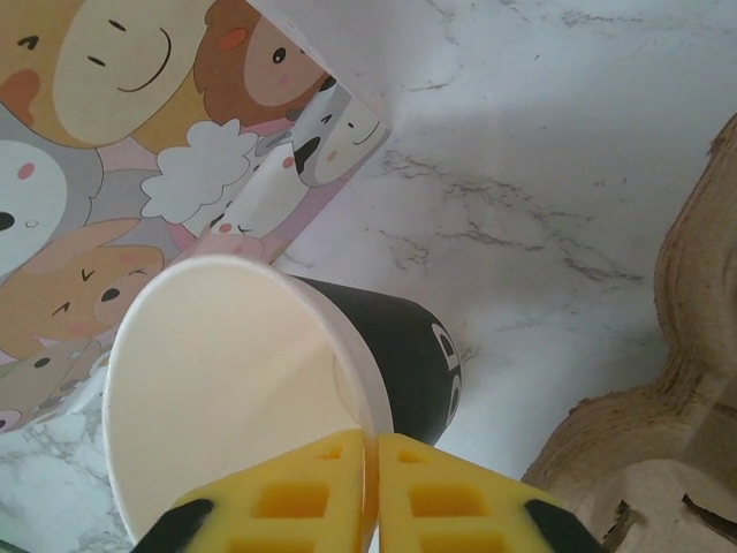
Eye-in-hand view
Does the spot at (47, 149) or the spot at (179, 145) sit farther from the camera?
the spot at (179, 145)
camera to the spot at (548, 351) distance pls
19.1 cm
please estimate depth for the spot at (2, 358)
16.1 cm
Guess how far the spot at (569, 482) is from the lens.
11.4 cm
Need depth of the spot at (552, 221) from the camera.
19.2 cm
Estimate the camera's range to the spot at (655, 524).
14.0 cm
